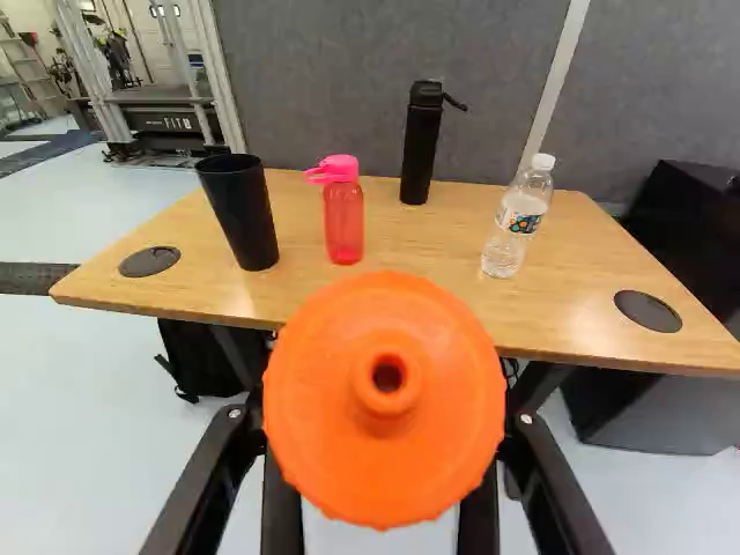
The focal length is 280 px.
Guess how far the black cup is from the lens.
39.6 centimetres
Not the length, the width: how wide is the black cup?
7.7 centimetres
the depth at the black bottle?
59.4 centimetres
